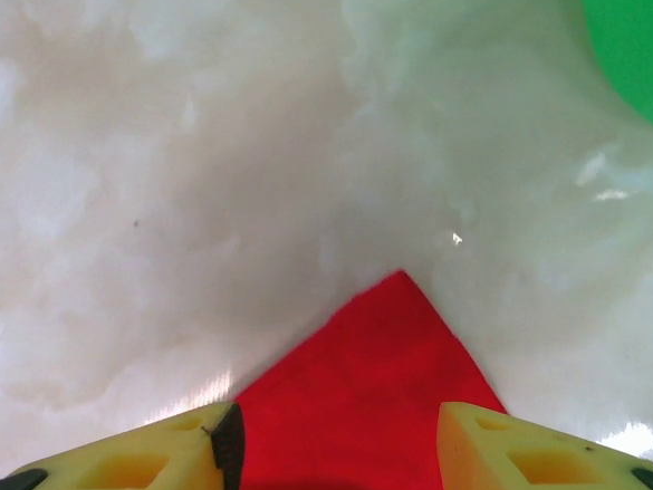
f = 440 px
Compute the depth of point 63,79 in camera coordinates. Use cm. About 11.7 centimetres.
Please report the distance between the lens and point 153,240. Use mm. About 116 millimetres.
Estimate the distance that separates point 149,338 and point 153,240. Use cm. About 2.6 centimetres.
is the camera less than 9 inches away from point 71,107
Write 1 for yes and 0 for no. 1
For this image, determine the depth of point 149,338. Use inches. About 4.6 inches.
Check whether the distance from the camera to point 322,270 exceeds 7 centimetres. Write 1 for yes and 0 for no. 1
